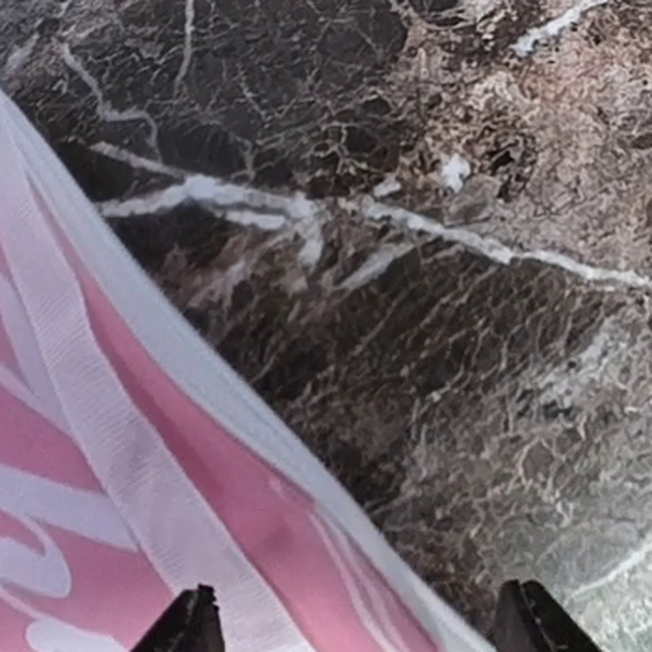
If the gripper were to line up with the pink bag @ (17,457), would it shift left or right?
Left.
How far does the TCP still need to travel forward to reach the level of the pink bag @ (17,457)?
Roughly 4.8cm.
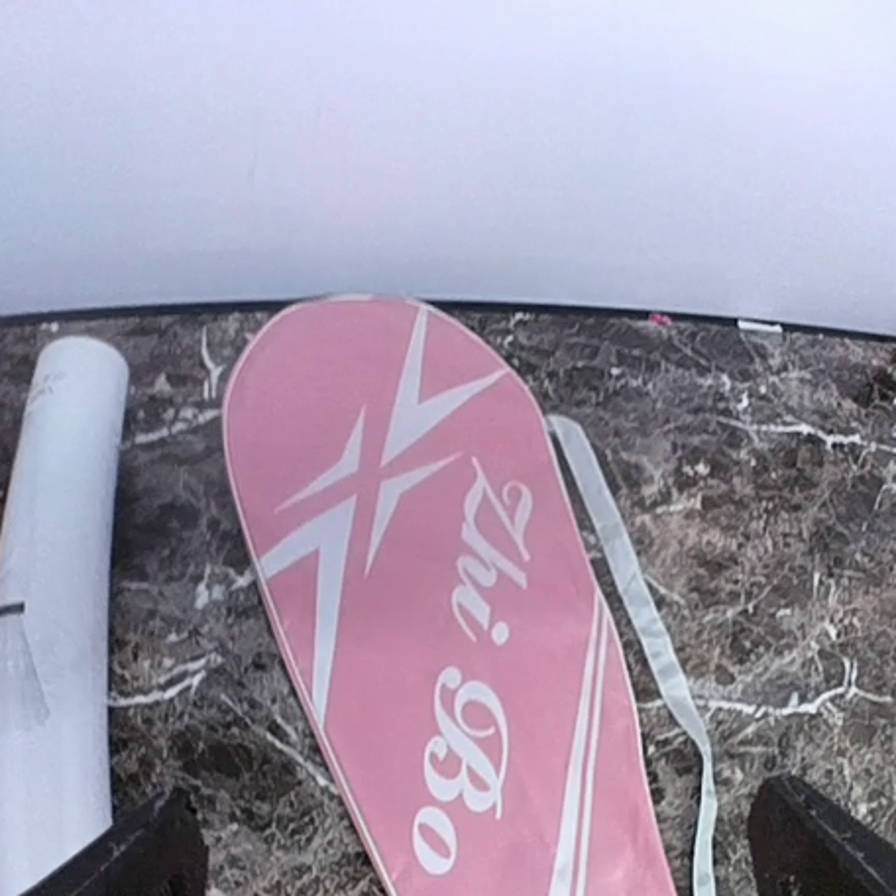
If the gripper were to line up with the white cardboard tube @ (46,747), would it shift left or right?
Left.
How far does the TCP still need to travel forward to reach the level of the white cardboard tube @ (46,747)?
Roughly 10.8cm.
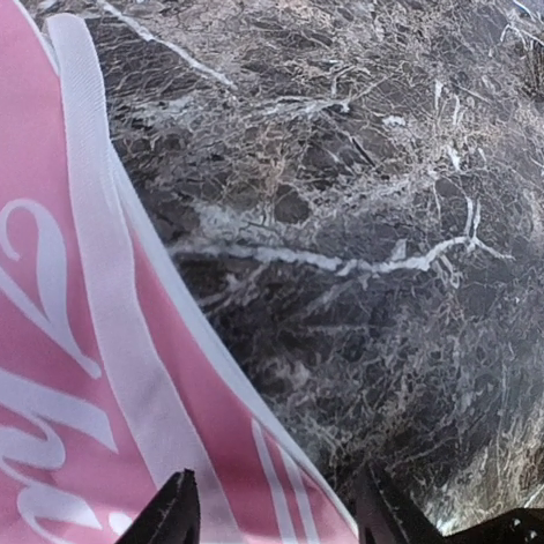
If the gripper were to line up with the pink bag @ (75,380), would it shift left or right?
Left.
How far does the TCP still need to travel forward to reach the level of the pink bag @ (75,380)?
Roughly 2.5cm.
